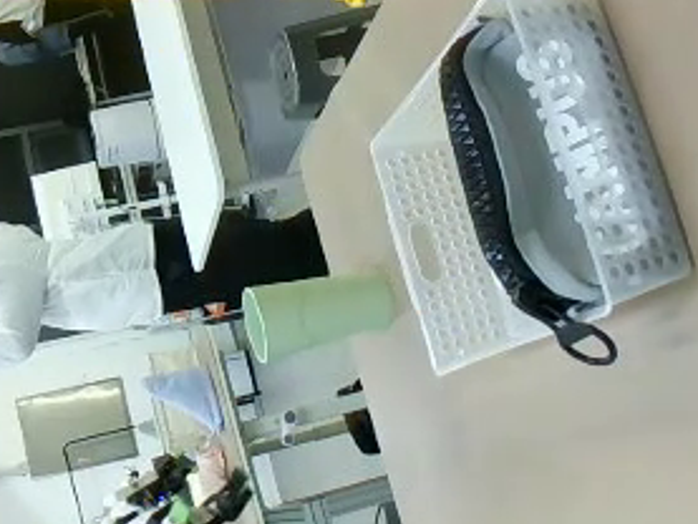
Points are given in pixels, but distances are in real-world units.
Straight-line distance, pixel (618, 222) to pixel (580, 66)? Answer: 90 mm.
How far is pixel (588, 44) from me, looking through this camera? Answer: 515 mm.
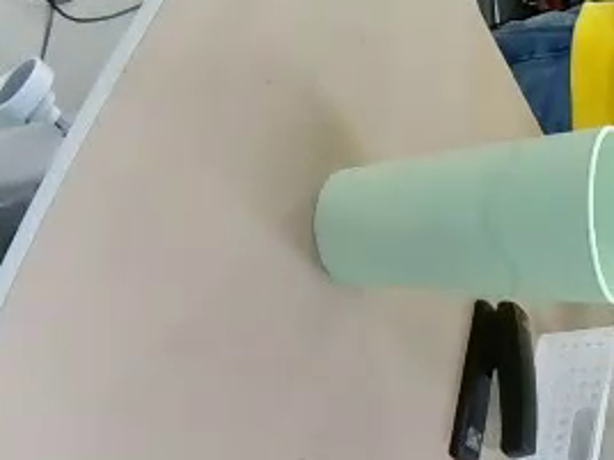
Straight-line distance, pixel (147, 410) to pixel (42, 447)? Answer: 57 mm.
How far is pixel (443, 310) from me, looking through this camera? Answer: 567 mm.
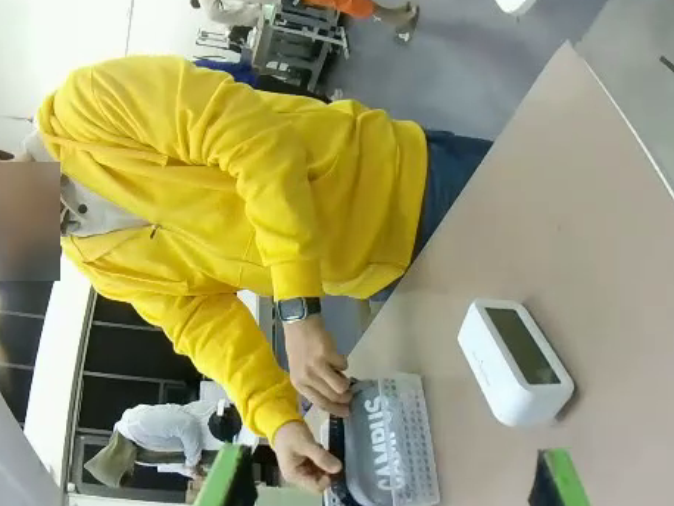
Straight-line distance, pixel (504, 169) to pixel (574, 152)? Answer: 163 mm.
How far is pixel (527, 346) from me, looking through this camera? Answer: 521 mm.
